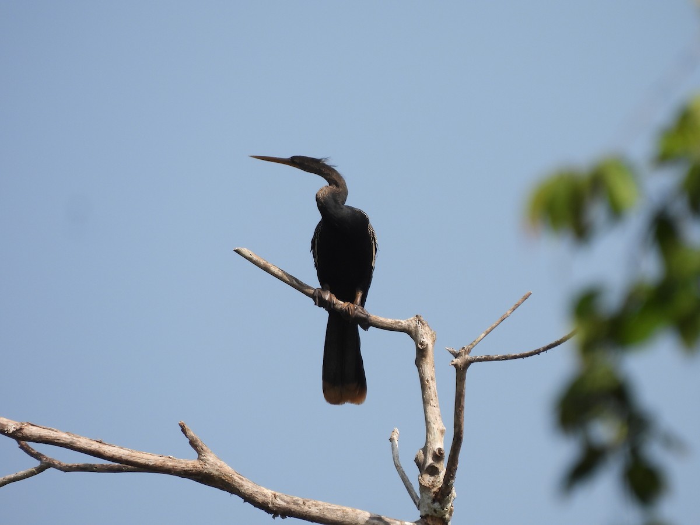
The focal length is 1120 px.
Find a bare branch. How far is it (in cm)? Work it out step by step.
Pixel: (461, 388)
Edge pixels: (437, 497), (528, 291)
Apparent size = √((528 − 437)² + (497 − 291)²) = 225 px
True size ≈ 43.0 cm
Distance from the camera = focal length × true size ÷ apparent size = 1120 × 43.0 ÷ 225 = 214.0 cm
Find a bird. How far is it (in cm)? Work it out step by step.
Pixel: (339, 277)
Edge pixels: (326, 160), (351, 401)
Apparent size = √((351 − 326)² + (401 − 160)²) = 242 px
True size ≈ 60.0 cm
Distance from the camera = focal length × true size ÷ apparent size = 1120 × 60.0 ÷ 242 = 277.7 cm
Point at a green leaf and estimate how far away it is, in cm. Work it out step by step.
Pixel: (560, 203)
Edge pixels: (556, 172), (564, 230)
Apparent size = √((564 − 556)² + (230 − 172)²) = 59 px
True size ≈ 6.7 cm
Distance from the camera = focal length × true size ÷ apparent size = 1120 × 6.7 ÷ 59 = 127.2 cm
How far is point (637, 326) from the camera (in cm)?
125.2
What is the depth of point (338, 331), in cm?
270.5
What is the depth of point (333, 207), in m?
2.738
